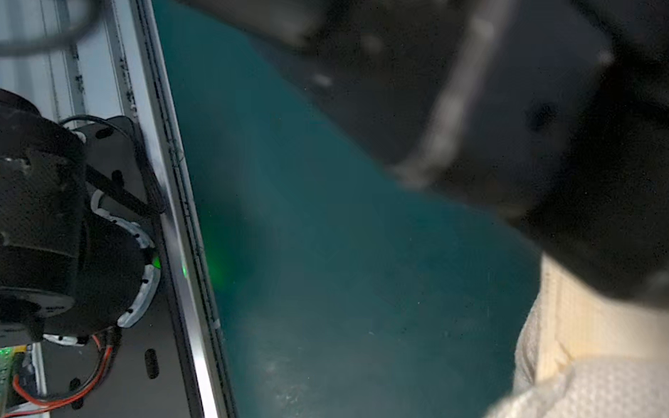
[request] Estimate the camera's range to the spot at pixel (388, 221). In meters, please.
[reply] 0.324 m.
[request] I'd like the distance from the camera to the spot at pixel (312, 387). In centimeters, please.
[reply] 29.9 cm.
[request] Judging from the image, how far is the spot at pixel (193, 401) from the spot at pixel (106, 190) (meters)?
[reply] 0.119 m.
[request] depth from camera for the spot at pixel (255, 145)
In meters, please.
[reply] 0.363 m.
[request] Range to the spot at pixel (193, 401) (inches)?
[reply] 11.7 in.
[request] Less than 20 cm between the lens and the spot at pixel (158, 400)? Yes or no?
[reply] No.
